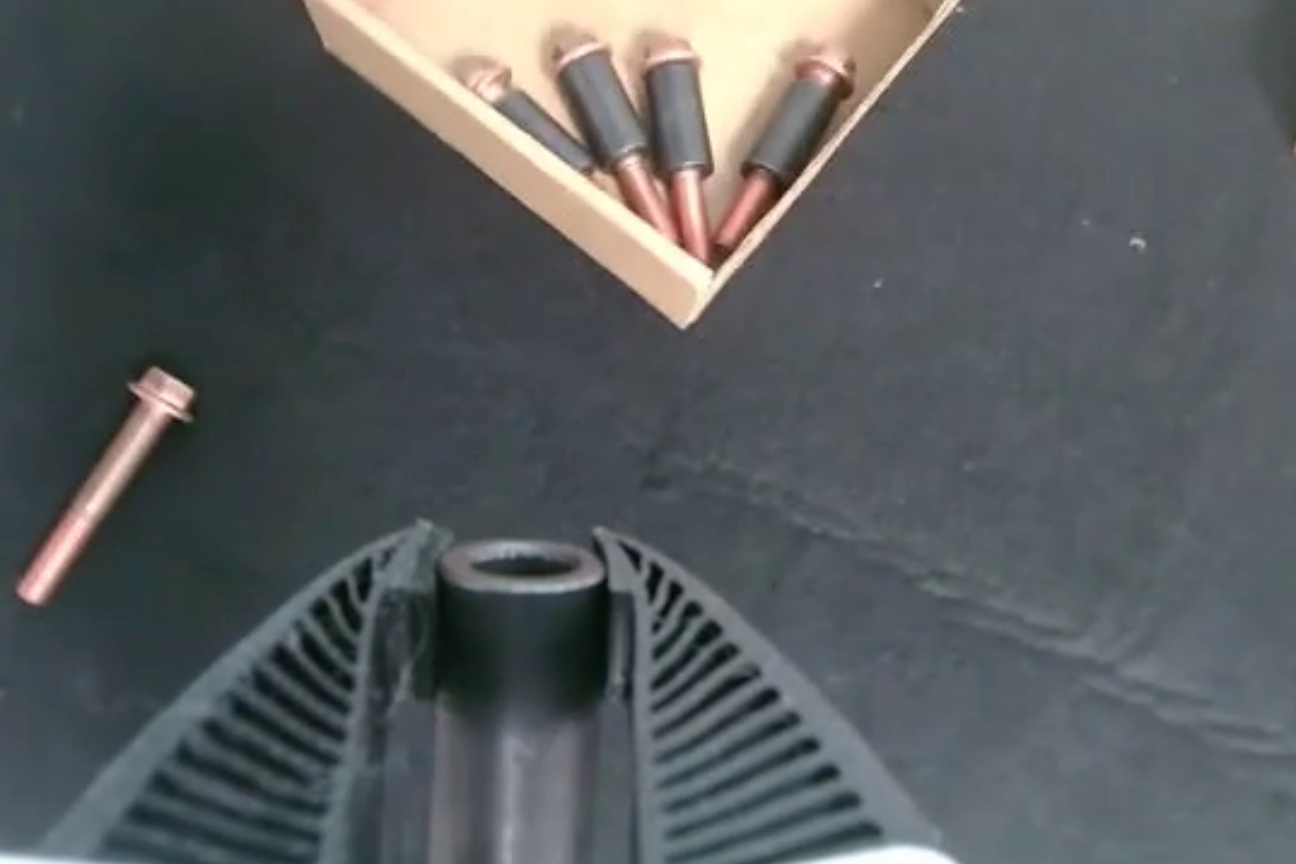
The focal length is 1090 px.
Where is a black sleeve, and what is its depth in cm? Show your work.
Pixel: (520, 756)
Opposite edges: (435, 722), (599, 730)
Size in pixels = √((599 - 435)² + (730 - 722)²) = 164 px
True size ≈ 1.9 cm
Depth = focal length · true size / size in pixels = 1090 · 1.9 / 164 = 12.6 cm
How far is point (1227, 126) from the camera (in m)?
0.373
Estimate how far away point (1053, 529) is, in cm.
33.6
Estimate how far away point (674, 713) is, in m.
0.104
